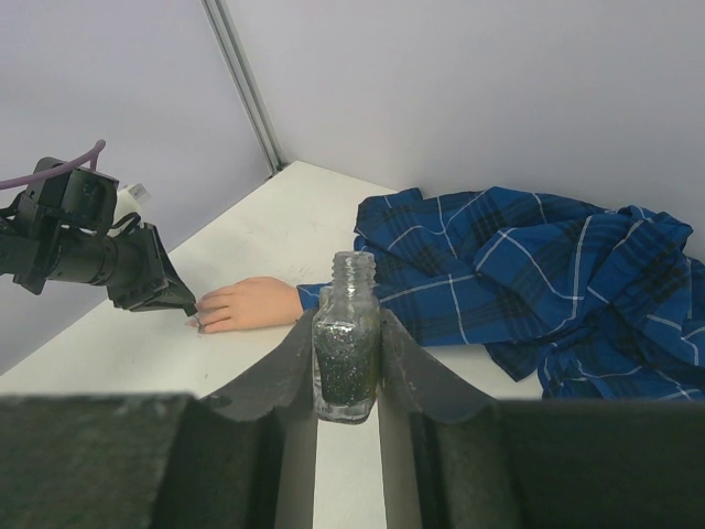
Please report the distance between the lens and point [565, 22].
Roughly 0.401 m from the viewpoint.
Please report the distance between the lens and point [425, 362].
Roughly 0.097 m from the viewpoint.
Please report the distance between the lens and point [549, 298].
Roughly 0.423 m from the viewpoint.
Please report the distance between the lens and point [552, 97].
Roughly 0.454 m from the viewpoint.
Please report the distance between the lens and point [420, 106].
Roughly 0.585 m from the viewpoint.
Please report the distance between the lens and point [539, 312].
Roughly 0.417 m from the viewpoint.
